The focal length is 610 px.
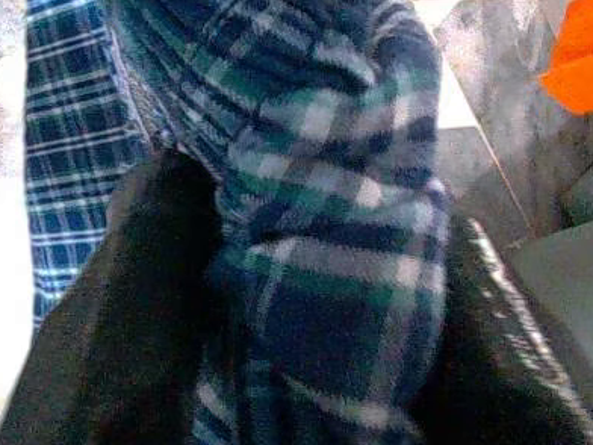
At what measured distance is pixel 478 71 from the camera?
111.5 centimetres

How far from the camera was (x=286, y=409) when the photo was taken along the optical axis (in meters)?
0.06

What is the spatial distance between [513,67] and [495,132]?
149 millimetres

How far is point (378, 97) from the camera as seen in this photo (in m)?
0.06

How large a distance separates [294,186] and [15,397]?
3.5 cm

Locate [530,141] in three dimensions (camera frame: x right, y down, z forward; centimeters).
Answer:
(41.6, -14.7, 113.5)

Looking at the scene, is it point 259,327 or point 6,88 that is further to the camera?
point 6,88

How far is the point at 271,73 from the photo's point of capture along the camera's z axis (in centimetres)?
6.3

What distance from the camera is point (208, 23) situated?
64 millimetres

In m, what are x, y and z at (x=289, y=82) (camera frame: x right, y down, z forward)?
(-0.001, -0.014, 0.063)

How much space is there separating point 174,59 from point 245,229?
0.02 metres

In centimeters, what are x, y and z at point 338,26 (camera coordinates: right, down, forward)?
(0.4, -2.0, 6.2)

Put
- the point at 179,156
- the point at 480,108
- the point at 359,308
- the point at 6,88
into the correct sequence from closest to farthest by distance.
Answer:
the point at 359,308 < the point at 179,156 < the point at 6,88 < the point at 480,108

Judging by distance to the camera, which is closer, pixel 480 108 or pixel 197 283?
pixel 197 283

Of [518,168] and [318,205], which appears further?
[518,168]

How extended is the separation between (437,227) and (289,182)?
15 mm

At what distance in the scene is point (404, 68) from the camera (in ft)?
0.21

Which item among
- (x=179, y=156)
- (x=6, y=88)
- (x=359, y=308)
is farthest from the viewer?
(x=6, y=88)

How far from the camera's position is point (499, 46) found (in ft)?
3.77

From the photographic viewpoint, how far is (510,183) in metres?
1.10

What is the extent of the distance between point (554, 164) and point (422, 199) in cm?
118.1

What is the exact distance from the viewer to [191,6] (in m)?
0.07

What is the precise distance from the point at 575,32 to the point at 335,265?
1.00m
